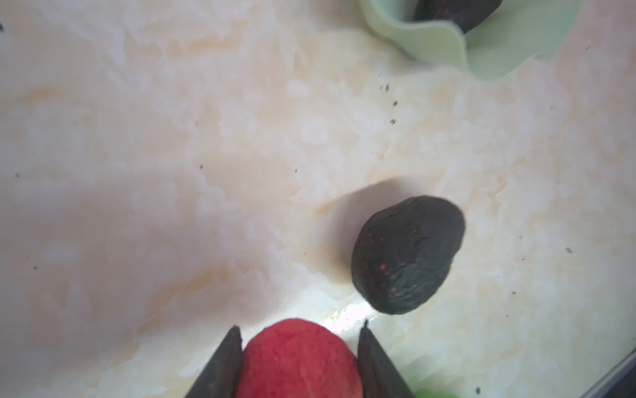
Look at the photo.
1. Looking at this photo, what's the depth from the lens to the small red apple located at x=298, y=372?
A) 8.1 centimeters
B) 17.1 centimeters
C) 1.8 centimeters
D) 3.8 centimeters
A
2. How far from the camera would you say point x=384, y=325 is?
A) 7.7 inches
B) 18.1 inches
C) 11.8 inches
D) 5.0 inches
A
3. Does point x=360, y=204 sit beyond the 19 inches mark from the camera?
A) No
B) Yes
A
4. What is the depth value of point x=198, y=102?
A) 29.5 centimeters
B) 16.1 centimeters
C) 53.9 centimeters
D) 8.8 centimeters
B
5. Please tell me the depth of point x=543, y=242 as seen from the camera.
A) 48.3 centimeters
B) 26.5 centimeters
B
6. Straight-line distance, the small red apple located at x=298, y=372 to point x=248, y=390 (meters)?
0.017 meters
